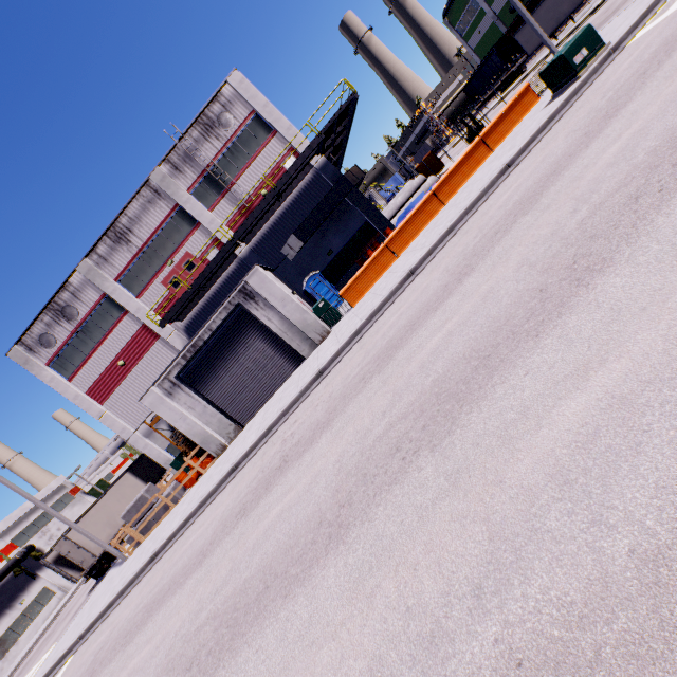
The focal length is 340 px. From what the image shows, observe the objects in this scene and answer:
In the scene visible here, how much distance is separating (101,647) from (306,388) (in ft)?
34.6

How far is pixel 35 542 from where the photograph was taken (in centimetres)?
3969

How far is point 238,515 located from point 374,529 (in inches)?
247

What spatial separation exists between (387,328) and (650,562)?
8468 mm

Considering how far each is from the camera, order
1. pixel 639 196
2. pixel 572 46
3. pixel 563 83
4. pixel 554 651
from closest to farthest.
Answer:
pixel 554 651 → pixel 639 196 → pixel 572 46 → pixel 563 83

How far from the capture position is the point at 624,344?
10.8ft

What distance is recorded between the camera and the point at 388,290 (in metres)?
12.9

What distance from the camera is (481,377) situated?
4.77m

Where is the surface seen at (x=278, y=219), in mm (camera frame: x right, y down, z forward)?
(-4177, -8317, 23656)

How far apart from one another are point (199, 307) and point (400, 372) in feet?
68.0

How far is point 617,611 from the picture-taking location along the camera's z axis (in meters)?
2.03

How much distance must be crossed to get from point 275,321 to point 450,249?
9.19 metres

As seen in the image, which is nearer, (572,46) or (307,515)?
(307,515)

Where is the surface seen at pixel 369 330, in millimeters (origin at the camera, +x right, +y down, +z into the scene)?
(1108, -282, 12016)

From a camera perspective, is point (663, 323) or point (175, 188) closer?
point (663, 323)

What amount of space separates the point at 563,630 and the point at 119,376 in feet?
93.6

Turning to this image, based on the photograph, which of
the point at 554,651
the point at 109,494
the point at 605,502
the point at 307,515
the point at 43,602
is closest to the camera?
the point at 554,651

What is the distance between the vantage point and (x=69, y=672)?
1211 cm

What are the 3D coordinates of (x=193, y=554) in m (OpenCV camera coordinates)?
(-4.31, 6.41, 10.02)

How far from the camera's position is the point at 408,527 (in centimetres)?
387

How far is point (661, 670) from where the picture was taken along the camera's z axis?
175 cm

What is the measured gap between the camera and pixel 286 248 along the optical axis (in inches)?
930

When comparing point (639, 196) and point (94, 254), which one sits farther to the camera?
point (94, 254)
